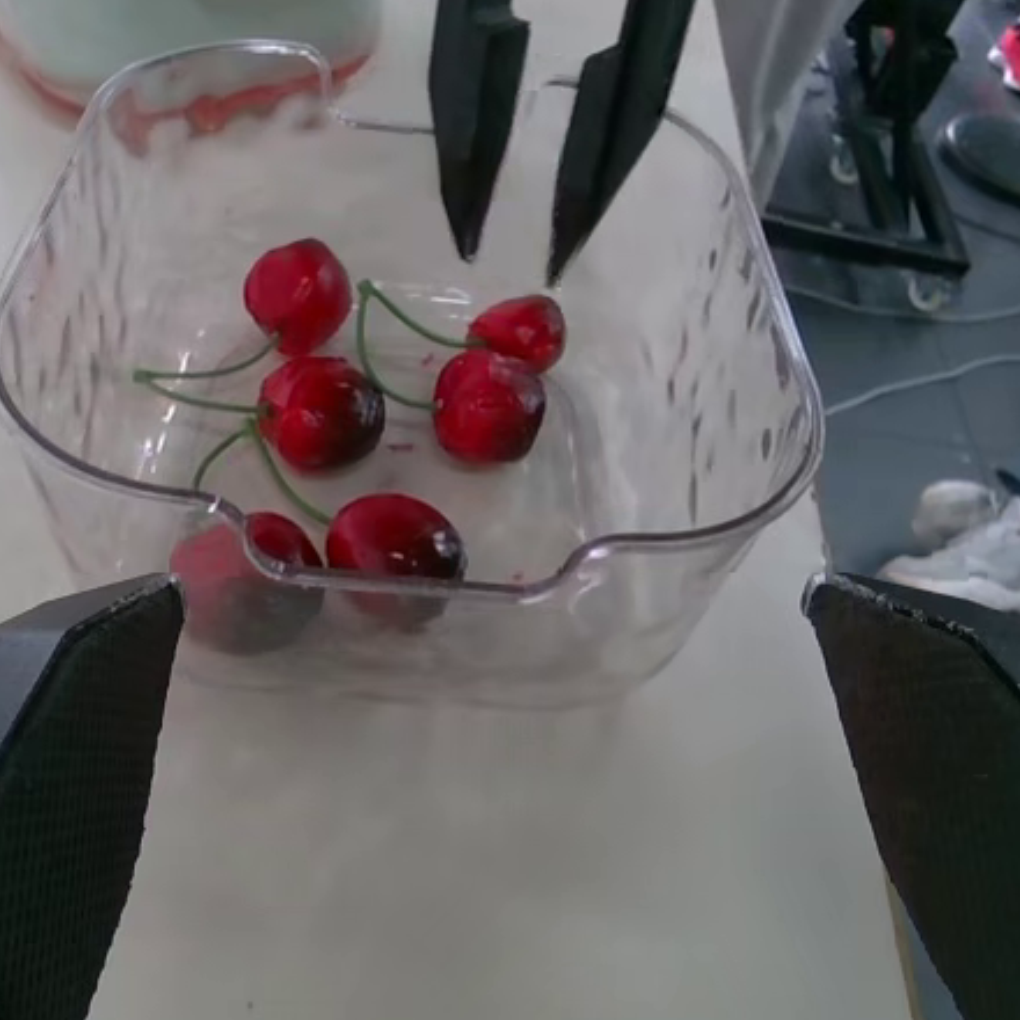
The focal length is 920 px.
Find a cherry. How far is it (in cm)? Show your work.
Position in the image: (297, 290)
Endpoints: (267, 251), (330, 335)
Size in the image = √((330 - 267)² + (335 - 251)²) = 105 px
Physical size ≈ 2.7 cm
Depth = focal length · physical size / size in the image = 920 · 2.7 / 105 = 23.7 cm
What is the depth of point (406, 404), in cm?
25.3
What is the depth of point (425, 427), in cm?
25.1
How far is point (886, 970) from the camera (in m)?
0.175
